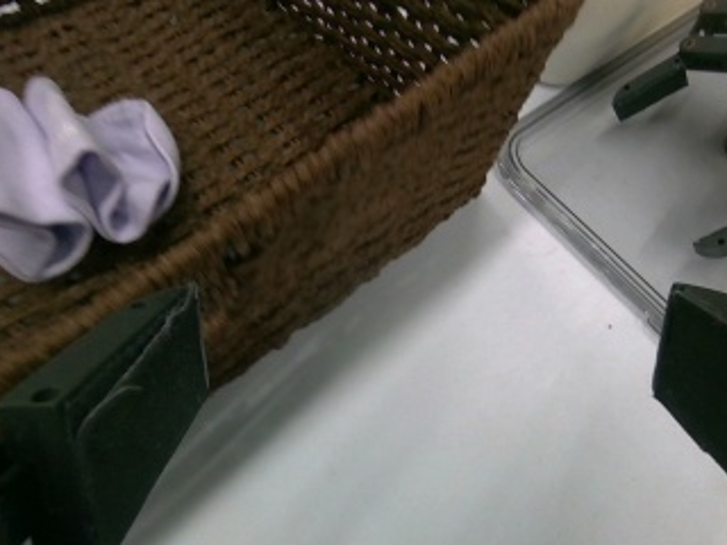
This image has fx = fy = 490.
Length of the straight line joining point (x=646, y=266) and point (x=264, y=110), in inches?
About 8.7 in
How far is point (x=425, y=137) from where the picture was taken, in inches?
About 6.0 in
Would you say point (x=219, y=223) or point (x=219, y=144) is farther from the camera?
Point (x=219, y=144)
I want to know how far point (x=264, y=110) is from the camera. Answer in inches.
About 10.7 in
Give me the direct distance from point (x=5, y=321) to point (x=219, y=223). Answer in inches.
About 6.1 in
For point (x=5, y=321) and point (x=666, y=232), whose distance to the camera is larger?
Point (x=666, y=232)
Are the camera and point (x=646, y=266) separated by more than 7.4 in?
Yes
